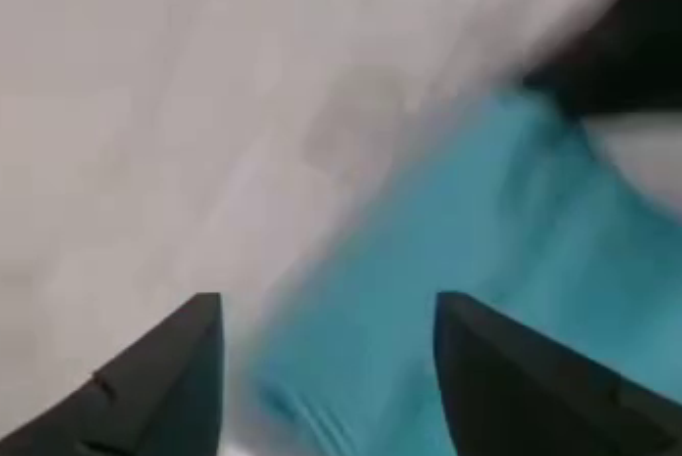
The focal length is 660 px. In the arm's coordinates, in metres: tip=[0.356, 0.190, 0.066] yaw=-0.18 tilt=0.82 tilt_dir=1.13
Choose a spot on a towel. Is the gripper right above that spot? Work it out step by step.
Towel: pixel (513, 223)
Going straight down, the gripper lands at: (231, 385)
Offset right in the picture ~ 0.093 m
Offset up in the picture ~ 0.055 m
Picture right, in the arm's axes = (cos(yaw), sin(yaw)) = (cos(-0.18), sin(-0.18)) = (0.984, -0.179)
Picture up, in the arm's axes = (-sin(yaw), cos(yaw)) = (0.179, 0.984)
Move = offset right * picture right + offset up * picture up = 0.093 * (0.984, -0.179) + 0.055 * (0.179, 0.984) = (0.101, 0.037) m
Goal = tip + move = (0.356, 0.190) + (0.101, 0.037) = (0.457, 0.227) m
Length of the move = sqrt(0.101**2 + 0.037**2) = 0.108 m
Lined up (within 0.02 m)? 0.108 >= 0.02, so no
